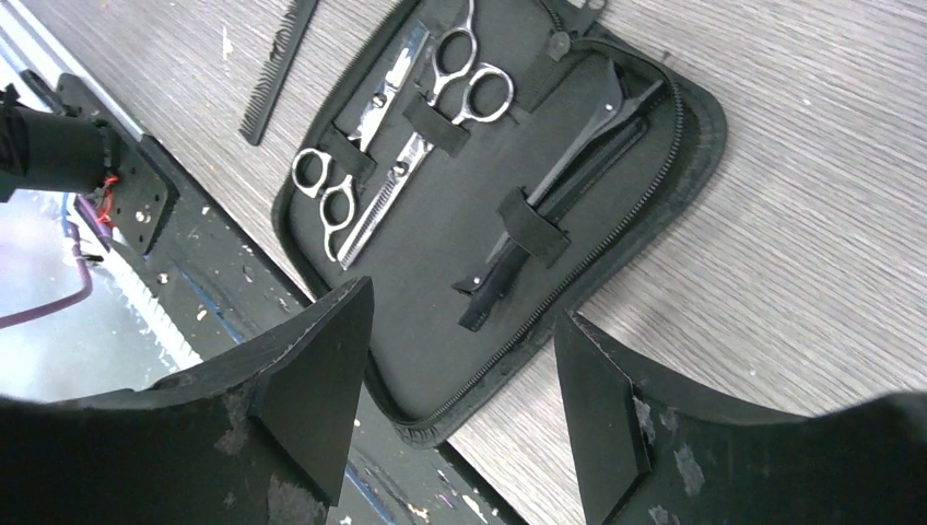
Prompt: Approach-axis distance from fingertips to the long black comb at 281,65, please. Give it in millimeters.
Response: 222 millimeters

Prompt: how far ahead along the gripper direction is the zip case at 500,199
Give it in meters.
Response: 0.092 meters

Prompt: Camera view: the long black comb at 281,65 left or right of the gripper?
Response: left

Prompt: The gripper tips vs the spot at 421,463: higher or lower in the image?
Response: higher

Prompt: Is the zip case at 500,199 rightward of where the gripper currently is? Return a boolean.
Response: true

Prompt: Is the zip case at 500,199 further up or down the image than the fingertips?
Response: up

